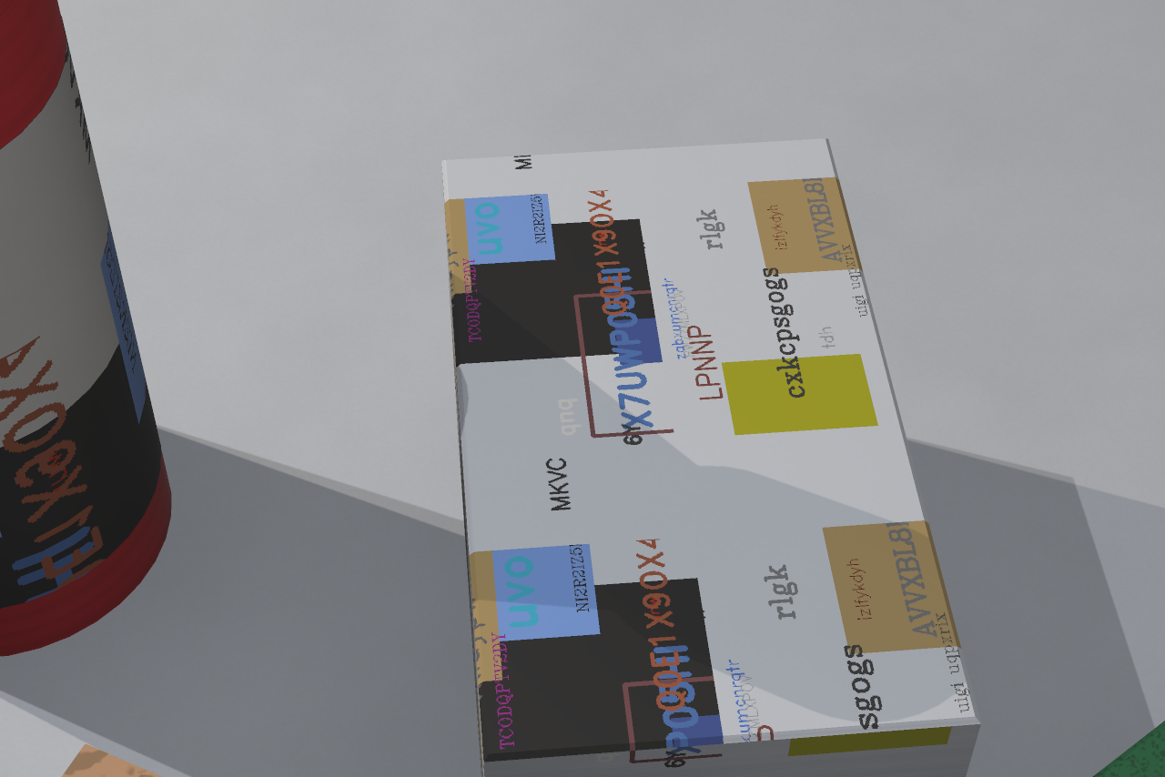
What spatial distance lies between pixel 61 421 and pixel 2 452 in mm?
11

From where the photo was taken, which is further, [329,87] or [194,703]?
[329,87]

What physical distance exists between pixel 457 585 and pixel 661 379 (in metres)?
0.086

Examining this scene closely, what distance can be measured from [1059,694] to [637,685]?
123mm

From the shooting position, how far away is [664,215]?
35.5 centimetres

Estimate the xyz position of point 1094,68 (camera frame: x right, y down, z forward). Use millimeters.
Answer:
(127, -80, 502)

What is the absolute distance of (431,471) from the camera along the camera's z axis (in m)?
0.415

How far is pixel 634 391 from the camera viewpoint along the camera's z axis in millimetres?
327

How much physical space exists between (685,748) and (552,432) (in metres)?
0.060

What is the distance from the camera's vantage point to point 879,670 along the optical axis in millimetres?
292

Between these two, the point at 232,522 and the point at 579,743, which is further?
the point at 232,522

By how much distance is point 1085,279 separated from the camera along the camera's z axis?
45.3 centimetres

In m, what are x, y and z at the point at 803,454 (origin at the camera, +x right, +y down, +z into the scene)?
(0.035, 0.010, 0.319)

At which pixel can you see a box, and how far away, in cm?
[689,476], 31.6 cm

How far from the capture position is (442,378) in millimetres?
432

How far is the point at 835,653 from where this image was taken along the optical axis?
29.4 centimetres

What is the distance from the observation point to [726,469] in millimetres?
317

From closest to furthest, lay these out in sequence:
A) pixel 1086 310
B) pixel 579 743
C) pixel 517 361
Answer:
pixel 579 743
pixel 517 361
pixel 1086 310
